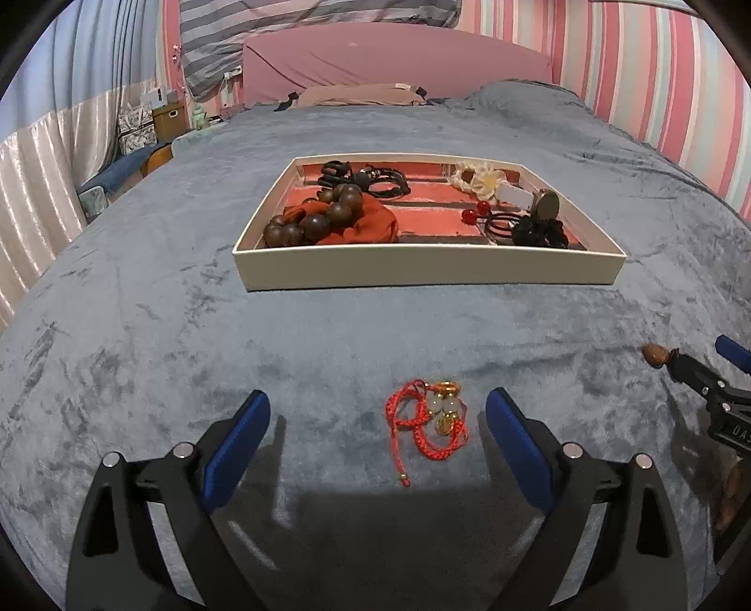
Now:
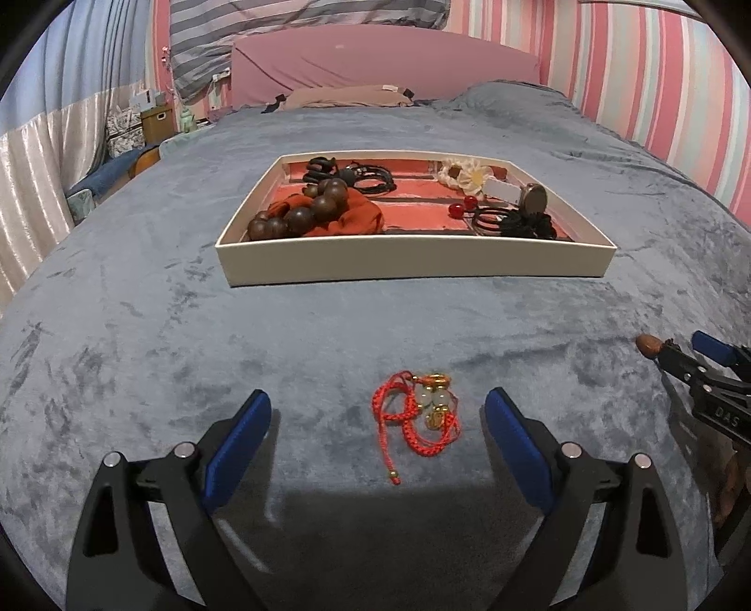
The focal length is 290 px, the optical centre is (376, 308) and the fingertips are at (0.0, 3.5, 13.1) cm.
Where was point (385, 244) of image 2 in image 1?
[399, 252]
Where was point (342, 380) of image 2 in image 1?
[357, 387]
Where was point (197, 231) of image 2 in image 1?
[212, 234]
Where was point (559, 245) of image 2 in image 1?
[570, 253]
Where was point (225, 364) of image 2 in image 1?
[242, 369]
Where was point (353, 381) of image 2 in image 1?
[367, 388]
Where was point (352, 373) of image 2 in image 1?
[367, 380]
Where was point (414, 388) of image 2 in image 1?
[426, 395]
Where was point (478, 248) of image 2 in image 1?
[490, 256]
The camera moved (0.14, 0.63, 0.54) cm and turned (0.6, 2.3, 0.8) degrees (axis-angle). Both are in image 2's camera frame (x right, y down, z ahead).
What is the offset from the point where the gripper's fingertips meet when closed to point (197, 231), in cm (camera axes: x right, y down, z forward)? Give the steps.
Match in image 1: (212, 234)
Lens distortion: too large to triangulate
Estimated depth ≈ 25.2 cm
Right of the camera ≈ -18.6 cm
Down from the camera ≈ -8.0 cm
Offset = (right, down, depth) - fingertips = (-18.6, -8.0, 25.2) - (0.0, 3.5, 13.1) = (-18.6, -11.5, 12.1) cm
If I closed now, would that point be between the fingertips? no
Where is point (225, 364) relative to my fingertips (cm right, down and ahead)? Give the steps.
Match in image 1: (242, 369)
Lens distortion: large, but it mostly cancels out here
With the camera's turn undone = (242, 369) rotated by (-0.6, -2.3, -0.8) degrees = (228, 375)
Parallax in y = 375 - 364 = 11 px
Pixels from centre = 375 - 308 = 67 px
Depth = (focal length · move down - pixels from centre · move ahead) / parallax = (290 · 0.63 - 67 · 0.54) / 11 = (182.7 - 36.18) / 11 = 146.52 / 11 = 13.3 cm
Right of the camera ≈ -7.8 cm
Down from the camera ≈ 2.9 cm
Offset = (right, down, depth) - fingertips = (-7.8, 2.9, 13.3) - (0.0, 3.5, 13.1) = (-7.8, -0.6, 0.2) cm
If I closed now, would that point be between the fingertips? no
